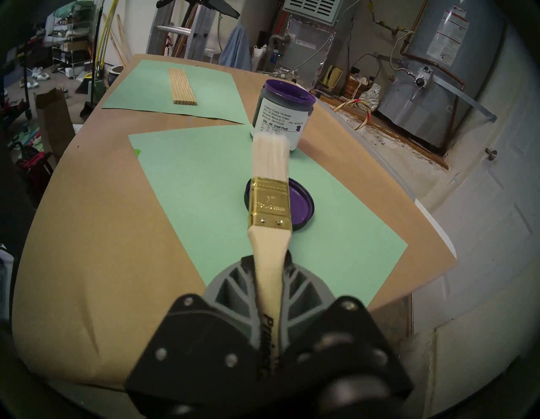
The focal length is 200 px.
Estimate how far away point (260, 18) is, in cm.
144.3
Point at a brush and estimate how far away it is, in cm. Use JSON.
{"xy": [270, 226], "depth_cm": 12.6}
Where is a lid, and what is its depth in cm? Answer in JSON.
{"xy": [302, 207], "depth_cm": 21.2}
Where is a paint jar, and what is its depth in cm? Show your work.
Pixel: (284, 109)
Opposite edges: (257, 105), (306, 122)
Size in pixels = √((306 - 257)² + (122 - 105)²) = 52 px
Physical size ≈ 6.6 cm
Distance from the camera = focal length · physical size / size in pixels = 200 · 6.6 / 52 = 25.4 cm
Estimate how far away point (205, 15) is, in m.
1.05
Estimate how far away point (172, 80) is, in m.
0.36
